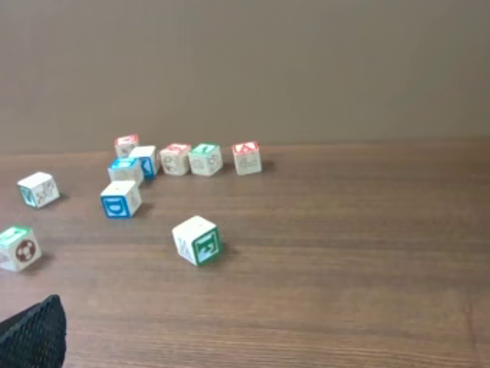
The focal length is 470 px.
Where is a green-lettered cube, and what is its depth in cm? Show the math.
Position in the image: (197, 237)
Opposite edges: (188, 221), (208, 260)
Apparent span = √((208 − 188)² + (260 − 221)²) = 44 px
True span ≈ 4.0 cm
Depth = focal length × true span ÷ apparent span = 470 × 4.0 ÷ 44 = 42.7 cm
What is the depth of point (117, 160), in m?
0.575
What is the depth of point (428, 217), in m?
0.451
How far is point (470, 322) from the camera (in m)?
0.329
